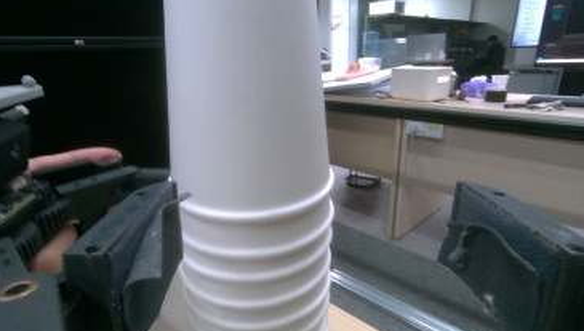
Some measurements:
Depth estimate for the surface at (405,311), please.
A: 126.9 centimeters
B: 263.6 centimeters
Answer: A
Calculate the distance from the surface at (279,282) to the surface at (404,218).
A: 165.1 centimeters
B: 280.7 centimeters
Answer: A
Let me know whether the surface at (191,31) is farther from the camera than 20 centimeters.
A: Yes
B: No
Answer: B
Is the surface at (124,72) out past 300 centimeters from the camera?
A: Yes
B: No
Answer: B
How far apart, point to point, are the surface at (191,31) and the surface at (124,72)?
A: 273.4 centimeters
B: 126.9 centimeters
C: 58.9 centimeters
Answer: B
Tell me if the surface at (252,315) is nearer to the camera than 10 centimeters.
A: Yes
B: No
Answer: B
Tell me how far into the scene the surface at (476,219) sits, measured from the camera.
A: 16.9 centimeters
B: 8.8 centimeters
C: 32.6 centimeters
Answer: B
